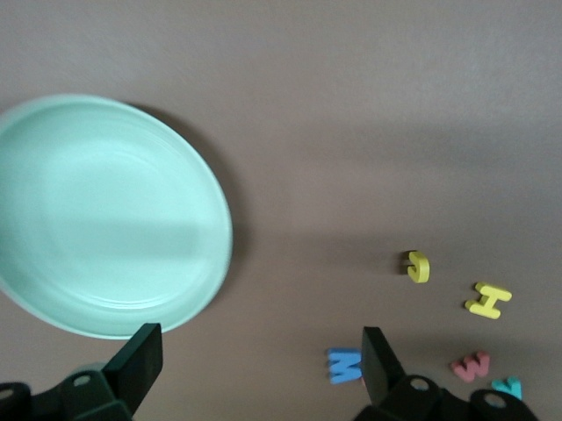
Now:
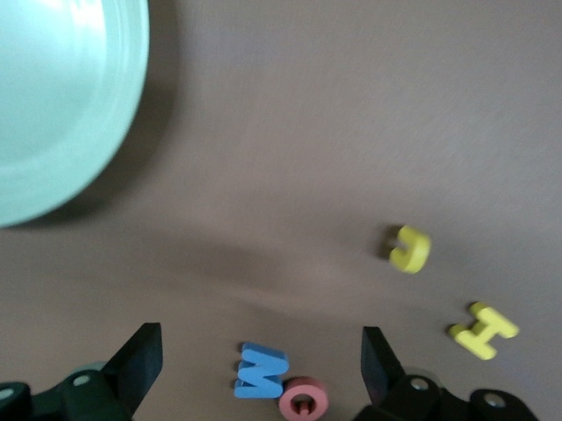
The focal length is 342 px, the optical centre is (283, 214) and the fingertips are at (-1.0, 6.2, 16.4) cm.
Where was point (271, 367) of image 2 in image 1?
[350, 360]
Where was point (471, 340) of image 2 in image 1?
[481, 308]
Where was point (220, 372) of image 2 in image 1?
[318, 370]
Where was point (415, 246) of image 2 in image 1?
[420, 265]
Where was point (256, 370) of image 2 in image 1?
[341, 364]
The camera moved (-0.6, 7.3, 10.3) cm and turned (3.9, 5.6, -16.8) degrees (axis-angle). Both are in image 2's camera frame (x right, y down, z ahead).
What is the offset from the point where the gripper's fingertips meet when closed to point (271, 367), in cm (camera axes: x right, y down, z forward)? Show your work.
Same point in image 1: (350, 360)
Lens distortion: small, but the parallax is too slight for a reliable depth
Depth by eye ~ 22.0 cm
Right of the camera = (x - centre x) * depth / focal length = (271 - 283) * 22.0 / 342 = -0.8 cm
Down from the camera = (y - centre y) * depth / focal length = (367 - 214) * 22.0 / 342 = 9.8 cm
Offset = (right, down, depth) - fingertips = (-0.8, 9.8, 22.0) - (-1.0, 6.2, 16.4) = (0.2, 3.6, 5.6) cm
Between the fingers? no
